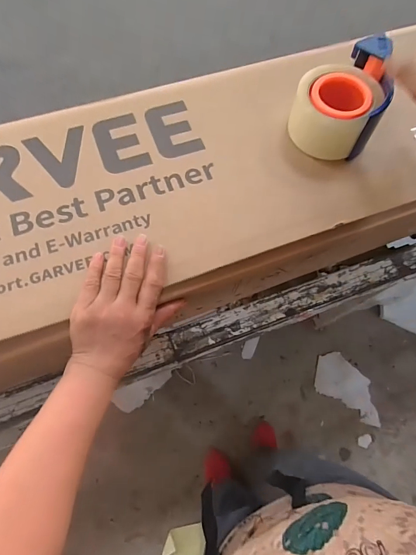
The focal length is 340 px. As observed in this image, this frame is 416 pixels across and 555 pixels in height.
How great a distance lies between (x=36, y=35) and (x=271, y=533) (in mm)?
869

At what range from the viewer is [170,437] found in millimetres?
1224

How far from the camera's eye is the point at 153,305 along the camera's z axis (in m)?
0.363

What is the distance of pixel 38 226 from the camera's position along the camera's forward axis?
392 mm

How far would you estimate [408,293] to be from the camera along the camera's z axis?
1.388 m

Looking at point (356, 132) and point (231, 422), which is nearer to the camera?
point (356, 132)

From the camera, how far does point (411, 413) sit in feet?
4.229

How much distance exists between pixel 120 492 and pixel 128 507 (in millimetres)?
54

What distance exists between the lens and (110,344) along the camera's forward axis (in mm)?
351

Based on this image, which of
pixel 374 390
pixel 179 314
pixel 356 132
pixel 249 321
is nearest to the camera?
pixel 356 132

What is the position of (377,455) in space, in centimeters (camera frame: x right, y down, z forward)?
(61.8, 65.0, 123.9)

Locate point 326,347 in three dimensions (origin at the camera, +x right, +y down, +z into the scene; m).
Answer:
(0.481, 0.285, 1.376)

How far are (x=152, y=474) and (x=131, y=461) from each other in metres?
0.088

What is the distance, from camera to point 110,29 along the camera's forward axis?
2.193 ft

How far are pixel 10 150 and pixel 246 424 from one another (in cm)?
115.1

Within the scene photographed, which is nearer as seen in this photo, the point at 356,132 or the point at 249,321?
the point at 356,132

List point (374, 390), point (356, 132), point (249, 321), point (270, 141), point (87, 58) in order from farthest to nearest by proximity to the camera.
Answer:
point (374, 390), point (87, 58), point (249, 321), point (270, 141), point (356, 132)

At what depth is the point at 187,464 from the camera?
119.8cm

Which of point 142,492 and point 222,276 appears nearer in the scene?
point 222,276

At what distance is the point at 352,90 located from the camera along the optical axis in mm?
410

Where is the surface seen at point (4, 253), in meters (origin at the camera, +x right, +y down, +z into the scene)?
(-0.224, -0.026, 0.376)

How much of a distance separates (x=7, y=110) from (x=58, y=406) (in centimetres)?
57.7

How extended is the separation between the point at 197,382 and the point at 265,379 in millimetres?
260
